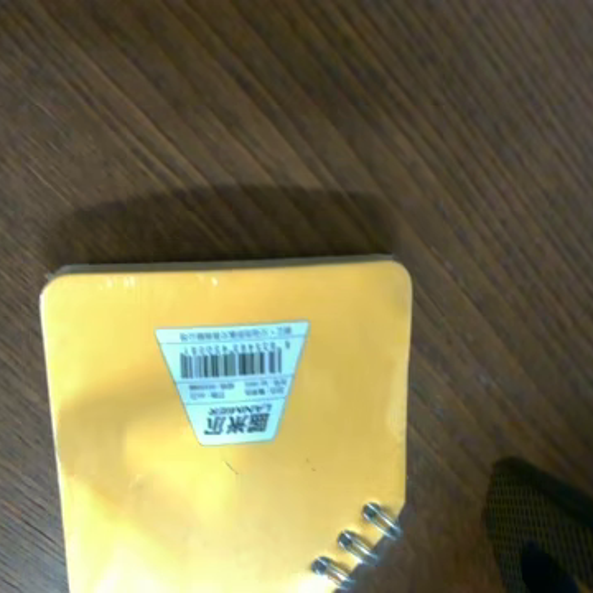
> whats the distance gripper tips -> the yellow pack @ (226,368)
I need it in inches.
1 inch
